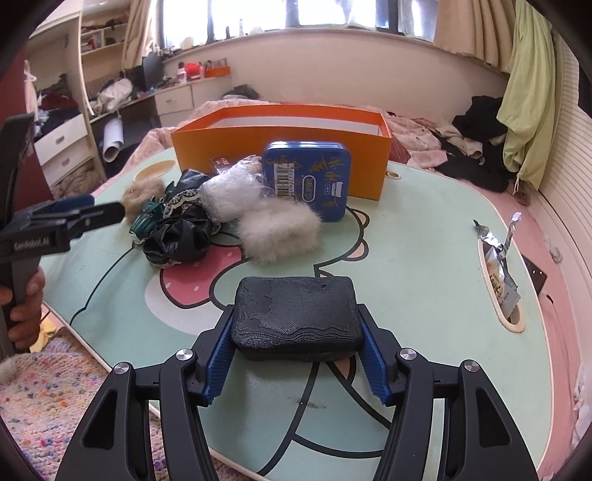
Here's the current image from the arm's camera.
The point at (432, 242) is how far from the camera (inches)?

6.9

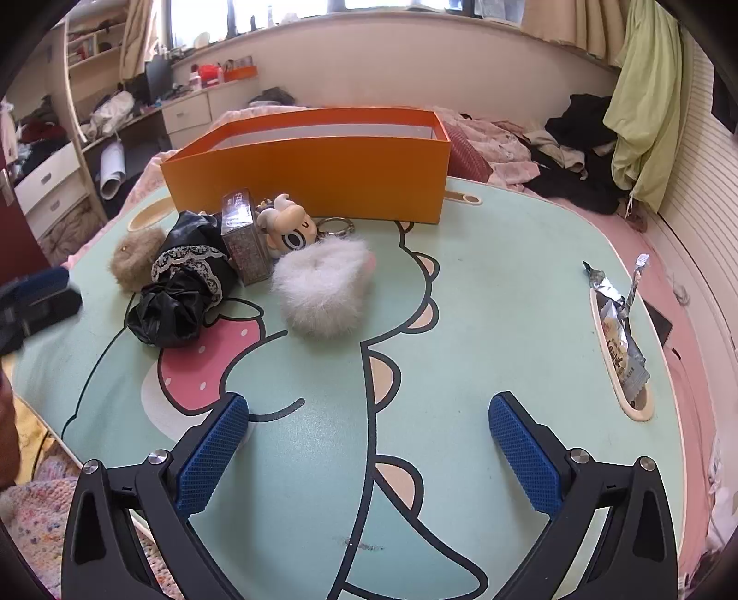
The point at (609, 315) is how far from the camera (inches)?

5.6

